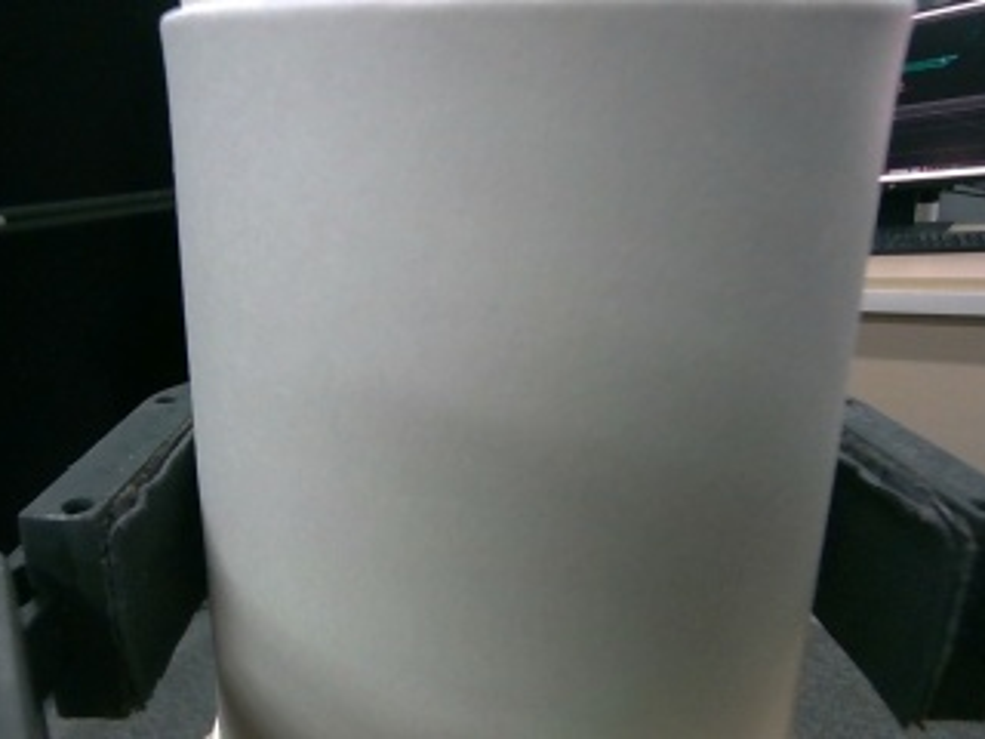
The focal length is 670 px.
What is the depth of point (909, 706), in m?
0.07
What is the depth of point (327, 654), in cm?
6.4
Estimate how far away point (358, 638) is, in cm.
6.2
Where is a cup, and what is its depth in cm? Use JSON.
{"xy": [530, 198], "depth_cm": 4.9}
